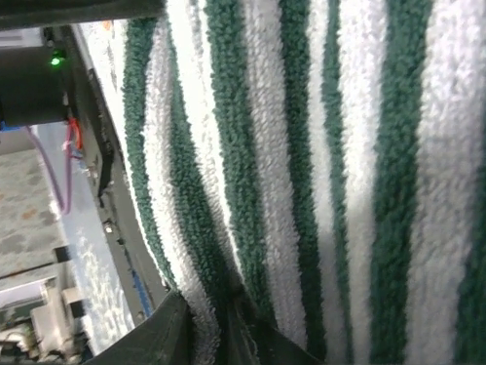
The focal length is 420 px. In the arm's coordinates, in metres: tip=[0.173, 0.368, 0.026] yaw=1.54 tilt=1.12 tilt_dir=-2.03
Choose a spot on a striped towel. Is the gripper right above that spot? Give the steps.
Striped towel: at (372, 141)
Where the gripper would land: (208, 288)
Gap right in the image ≈ 0.060 m
Gap up in the image ≈ 0.067 m
Image right, in the arm's axes = (cos(yaw), sin(yaw)) = (cos(1.54), sin(1.54)) = (0.031, 1.000)
Image up, in the arm's axes = (-sin(yaw), cos(yaw)) = (-1.000, 0.031)
Move = gap right × image right + gap up × image up = 0.060 × (0.031, 1.000) + 0.067 × (-1.000, 0.031) = (-0.065, 0.062) m
Goal = tip + move = (0.173, 0.368) + (-0.065, 0.062) = (0.108, 0.430) m
Distance to move = √((-0.065)² + 0.062²) = 0.090 m
Lined up (within 0.02 m)? 0.090 ≥ 0.02, so no
